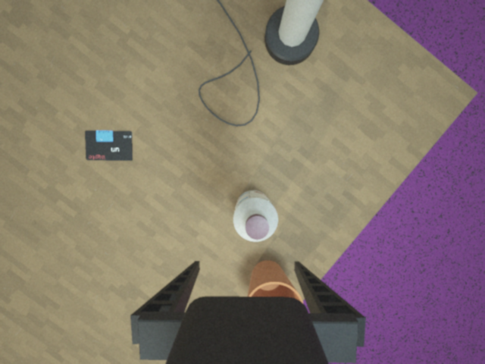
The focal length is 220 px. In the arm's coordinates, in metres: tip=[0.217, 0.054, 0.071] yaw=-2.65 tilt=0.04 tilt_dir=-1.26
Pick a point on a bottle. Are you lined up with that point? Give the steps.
Bottle: at (255, 219)
Going straight down, the gripper lands at: (245, 219)
Gap right in the image ≈ 0.012 m
Gap up in the image ≈ 0.004 m
Image right, in the arm's axes = (cos(yaw), sin(yaw)) = (cos(-2.65), sin(-2.65)) = (-0.882, -0.472)
Image up, in the arm's axes = (-sin(yaw), cos(yaw)) = (0.472, -0.882)
Move = gap right × image right + gap up × image up = 0.012 × (-0.882, -0.472) + 0.004 × (0.472, -0.882) = (-0.009, -0.009) m
Target = tip + move = (0.217, 0.054) + (-0.009, -0.009) = (0.208, 0.045) m
Distance to move = √((-0.009)² + (-0.009)²) = 0.013 m
Lined up (within 0.02 m)? 0.013 < 0.02, so yes
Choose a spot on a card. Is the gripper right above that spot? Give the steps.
Card: at (108, 145)
Going straight down, the gripper lands at: (245, 219)
Gap right in the image ≈ -0.248 m
Gap up in the image ≈ 0.108 m
Image right, in the arm's axes = (cos(yaw), sin(yaw)) = (cos(-2.65), sin(-2.65)) = (-0.882, -0.472)
Image up, in the arm's axes = (-sin(yaw), cos(yaw)) = (0.472, -0.882)
Move = gap right × image right + gap up × image up = -0.248 × (-0.882, -0.472) + 0.108 × (0.472, -0.882) = (0.270, 0.022) m
Target = tip + move = (0.217, 0.054) + (0.270, 0.022) = (0.487, 0.076) m
Distance to move = √(0.270² + 0.022²) = 0.271 m
Lined up (within 0.02 m)? 0.271 ≥ 0.02, so no
